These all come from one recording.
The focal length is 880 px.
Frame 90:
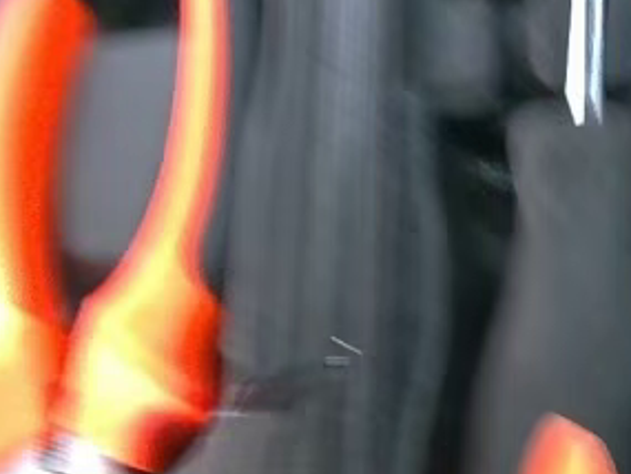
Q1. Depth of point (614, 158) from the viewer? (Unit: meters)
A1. 0.115 m or so.

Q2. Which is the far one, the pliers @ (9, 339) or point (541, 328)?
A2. I think the pliers @ (9, 339).

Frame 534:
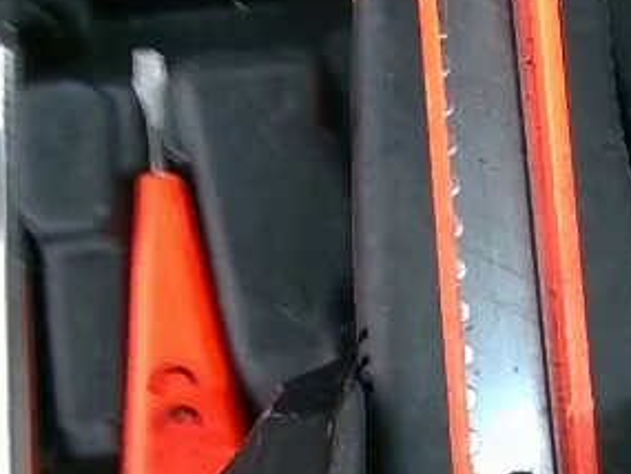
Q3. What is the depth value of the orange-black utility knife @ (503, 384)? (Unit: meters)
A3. The camera is 0.101 m from the orange-black utility knife @ (503, 384).

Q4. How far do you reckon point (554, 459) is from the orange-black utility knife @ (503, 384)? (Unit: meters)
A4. Roughly 0.011 m in a straight line.

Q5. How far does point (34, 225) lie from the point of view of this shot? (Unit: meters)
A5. Estimated at 0.116 m.

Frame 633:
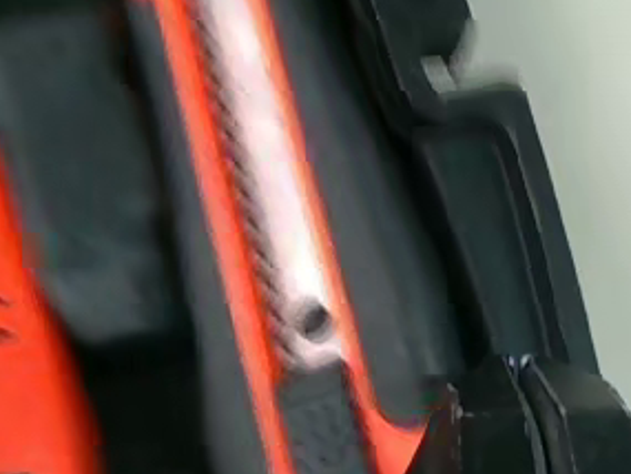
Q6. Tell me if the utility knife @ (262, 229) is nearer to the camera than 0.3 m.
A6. yes

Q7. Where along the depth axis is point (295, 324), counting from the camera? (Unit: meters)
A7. Approximately 0.122 m.

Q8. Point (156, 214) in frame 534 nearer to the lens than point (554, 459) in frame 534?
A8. no

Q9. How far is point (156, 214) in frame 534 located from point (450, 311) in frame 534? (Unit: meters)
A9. Around 0.041 m, point to point.

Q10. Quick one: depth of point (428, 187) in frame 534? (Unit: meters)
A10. It's roughly 0.106 m from the lens.

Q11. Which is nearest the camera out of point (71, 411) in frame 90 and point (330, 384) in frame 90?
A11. I'd say point (330, 384) in frame 90.

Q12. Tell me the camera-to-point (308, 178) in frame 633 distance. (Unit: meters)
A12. Roughly 0.127 m from the viewpoint.

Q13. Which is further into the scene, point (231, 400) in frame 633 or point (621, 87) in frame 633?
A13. The farther one is point (621, 87) in frame 633.

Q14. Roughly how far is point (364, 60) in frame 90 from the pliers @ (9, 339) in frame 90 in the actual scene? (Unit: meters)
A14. Close to 0.067 m.

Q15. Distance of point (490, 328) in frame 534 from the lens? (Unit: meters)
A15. 0.104 m.

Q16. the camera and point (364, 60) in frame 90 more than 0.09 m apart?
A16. yes

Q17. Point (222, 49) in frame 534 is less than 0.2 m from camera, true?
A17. yes

